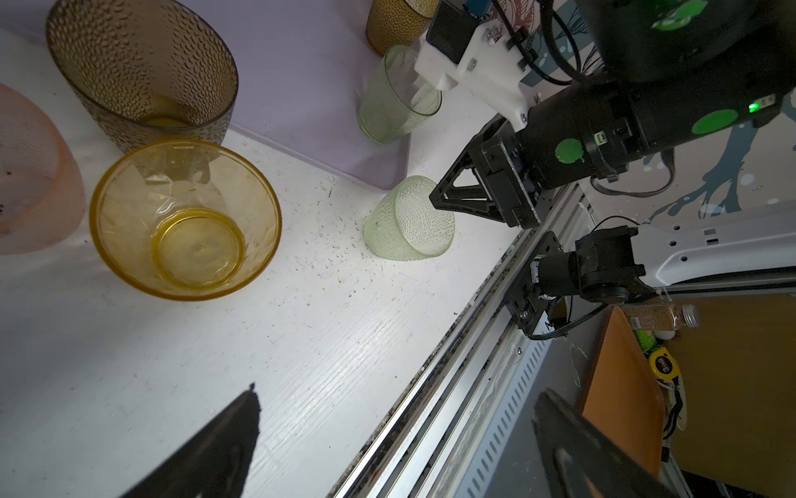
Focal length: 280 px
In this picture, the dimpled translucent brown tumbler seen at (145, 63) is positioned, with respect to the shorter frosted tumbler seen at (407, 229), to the left.
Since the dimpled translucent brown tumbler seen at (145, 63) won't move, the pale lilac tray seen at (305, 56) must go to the left in the image to meet it.
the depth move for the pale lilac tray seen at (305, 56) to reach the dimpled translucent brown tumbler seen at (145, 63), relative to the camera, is closer
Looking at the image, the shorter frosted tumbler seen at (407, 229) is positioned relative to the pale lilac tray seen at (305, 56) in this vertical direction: down.
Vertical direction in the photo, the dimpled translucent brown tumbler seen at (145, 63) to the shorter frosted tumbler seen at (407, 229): down.
